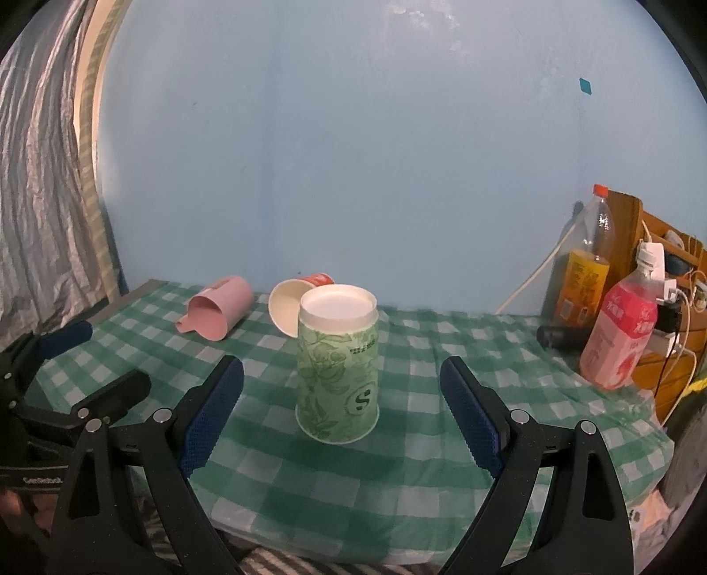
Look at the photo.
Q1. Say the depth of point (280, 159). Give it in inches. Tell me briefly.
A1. That's 16.0 inches.

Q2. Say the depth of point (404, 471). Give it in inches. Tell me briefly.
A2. That's 7.5 inches.

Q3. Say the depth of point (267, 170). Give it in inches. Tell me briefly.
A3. That's 16.5 inches.

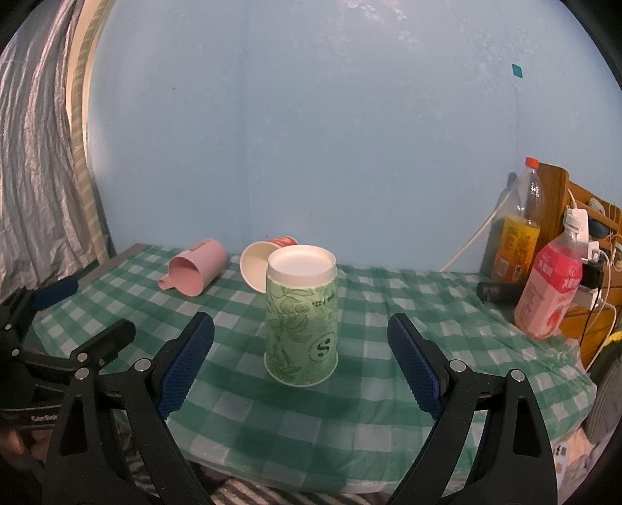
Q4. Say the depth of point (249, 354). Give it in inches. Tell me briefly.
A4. That's 10.3 inches.

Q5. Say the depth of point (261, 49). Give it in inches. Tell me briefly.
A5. That's 12.8 inches.

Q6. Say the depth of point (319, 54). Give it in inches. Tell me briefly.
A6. That's 12.5 inches.

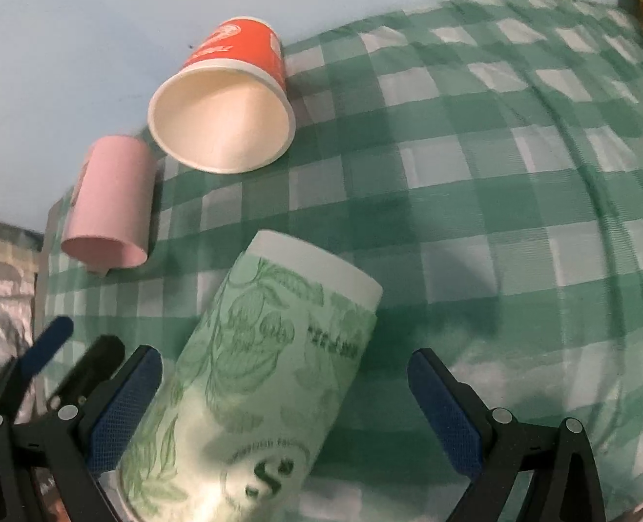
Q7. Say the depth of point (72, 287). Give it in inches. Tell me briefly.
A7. That's 10.3 inches.

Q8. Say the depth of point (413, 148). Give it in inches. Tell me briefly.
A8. That's 6.1 inches.

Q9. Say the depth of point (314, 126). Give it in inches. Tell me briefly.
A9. That's 7.1 inches.

